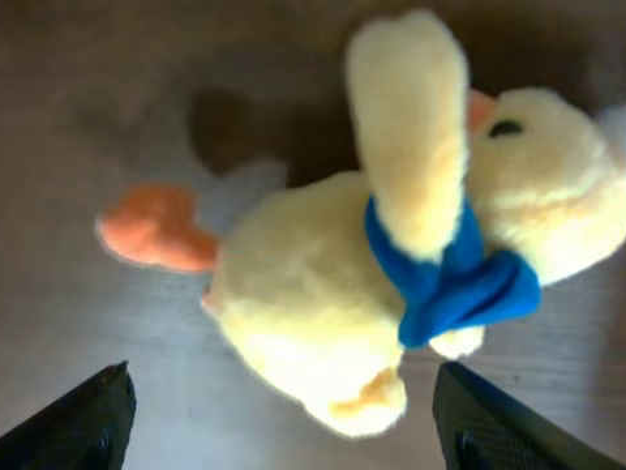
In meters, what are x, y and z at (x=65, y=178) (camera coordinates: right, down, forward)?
(-0.108, -0.025, 0.178)

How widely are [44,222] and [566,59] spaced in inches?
8.43

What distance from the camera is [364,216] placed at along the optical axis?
10.1cm

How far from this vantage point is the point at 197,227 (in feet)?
0.451

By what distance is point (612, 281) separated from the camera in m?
0.151

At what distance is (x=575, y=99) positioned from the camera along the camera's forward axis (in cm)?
12.6

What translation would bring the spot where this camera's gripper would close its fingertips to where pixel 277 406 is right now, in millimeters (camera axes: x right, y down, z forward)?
(-12, 55, 123)

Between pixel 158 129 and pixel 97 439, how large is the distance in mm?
113

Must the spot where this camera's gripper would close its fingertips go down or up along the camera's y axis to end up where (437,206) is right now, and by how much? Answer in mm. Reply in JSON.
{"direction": "up", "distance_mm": 39}

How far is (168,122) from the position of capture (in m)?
0.155

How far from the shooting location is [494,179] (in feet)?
0.314

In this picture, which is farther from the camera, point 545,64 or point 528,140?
point 545,64

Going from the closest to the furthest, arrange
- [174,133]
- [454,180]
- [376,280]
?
[454,180]
[376,280]
[174,133]

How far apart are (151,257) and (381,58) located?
100mm

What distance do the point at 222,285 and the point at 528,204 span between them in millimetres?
78

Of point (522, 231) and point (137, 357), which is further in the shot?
point (137, 357)

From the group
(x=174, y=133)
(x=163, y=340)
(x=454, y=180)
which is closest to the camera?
(x=454, y=180)

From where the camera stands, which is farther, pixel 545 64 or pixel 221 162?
pixel 221 162

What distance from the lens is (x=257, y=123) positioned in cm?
14.9

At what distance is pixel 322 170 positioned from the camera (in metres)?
0.152

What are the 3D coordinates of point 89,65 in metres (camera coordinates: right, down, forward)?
(-0.083, -0.063, 0.151)

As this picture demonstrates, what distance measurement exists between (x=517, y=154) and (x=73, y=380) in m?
0.266

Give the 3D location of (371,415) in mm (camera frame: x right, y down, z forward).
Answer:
(17, 53, 125)

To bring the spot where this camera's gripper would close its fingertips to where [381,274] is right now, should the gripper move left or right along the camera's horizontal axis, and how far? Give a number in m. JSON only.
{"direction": "right", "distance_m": 0.023}

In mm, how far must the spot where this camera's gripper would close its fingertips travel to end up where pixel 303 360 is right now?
22

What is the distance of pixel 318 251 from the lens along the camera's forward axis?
108mm

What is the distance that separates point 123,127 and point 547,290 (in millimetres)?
170
